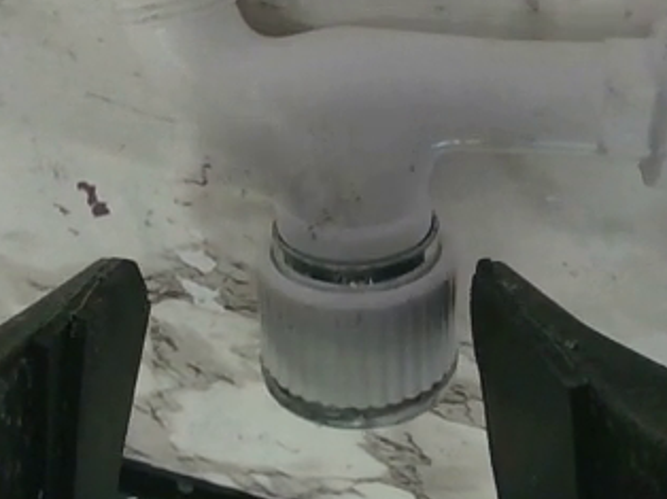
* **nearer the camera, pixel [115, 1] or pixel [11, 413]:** Pixel [11, 413]
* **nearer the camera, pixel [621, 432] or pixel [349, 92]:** Pixel [621, 432]
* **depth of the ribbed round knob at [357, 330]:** 14.1 cm
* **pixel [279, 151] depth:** 13.6 cm
